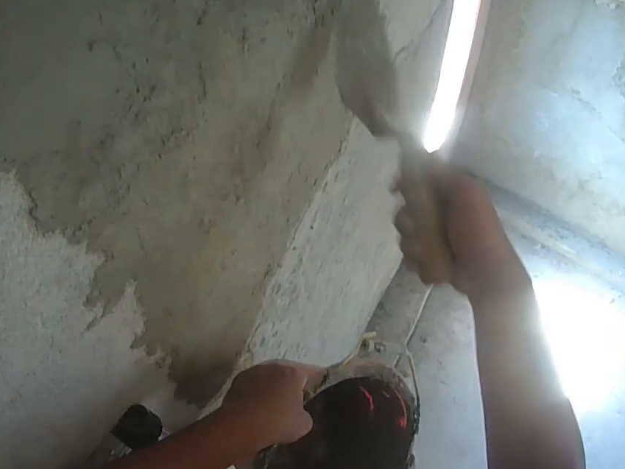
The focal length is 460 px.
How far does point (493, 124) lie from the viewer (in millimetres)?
2491

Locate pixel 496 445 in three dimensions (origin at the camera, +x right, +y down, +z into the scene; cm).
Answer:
(17.6, 19.0, 36.3)

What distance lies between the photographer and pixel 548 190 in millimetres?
2495

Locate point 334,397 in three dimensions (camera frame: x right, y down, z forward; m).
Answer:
(0.038, 0.258, 0.690)

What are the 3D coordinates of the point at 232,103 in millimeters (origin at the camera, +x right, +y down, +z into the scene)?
(-61, -104, 343)

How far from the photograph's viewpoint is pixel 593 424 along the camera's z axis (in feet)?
6.58

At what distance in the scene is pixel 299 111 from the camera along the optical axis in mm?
465

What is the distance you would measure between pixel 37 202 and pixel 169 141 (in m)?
0.11

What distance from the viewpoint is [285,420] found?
0.42 m

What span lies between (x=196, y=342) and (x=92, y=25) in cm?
37.8

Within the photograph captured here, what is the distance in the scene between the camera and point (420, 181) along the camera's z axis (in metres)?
0.38

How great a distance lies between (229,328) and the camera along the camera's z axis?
0.57 metres

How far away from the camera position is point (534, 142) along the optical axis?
2.39 m

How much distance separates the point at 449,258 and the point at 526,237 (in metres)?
2.56

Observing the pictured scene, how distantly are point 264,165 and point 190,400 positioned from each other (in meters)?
0.33

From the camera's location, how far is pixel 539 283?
2505 mm
